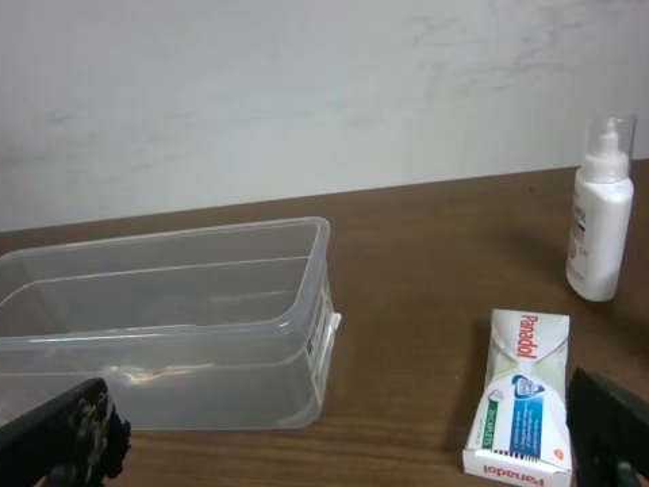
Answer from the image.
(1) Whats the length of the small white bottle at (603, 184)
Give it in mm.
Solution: It comes to about 139 millimeters.
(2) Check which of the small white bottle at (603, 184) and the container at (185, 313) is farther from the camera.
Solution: The container, by depth.
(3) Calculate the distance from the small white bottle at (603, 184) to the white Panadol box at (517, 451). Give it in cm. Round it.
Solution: Roughly 20 centimeters.
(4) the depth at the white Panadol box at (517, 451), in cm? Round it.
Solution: Around 22 centimeters.
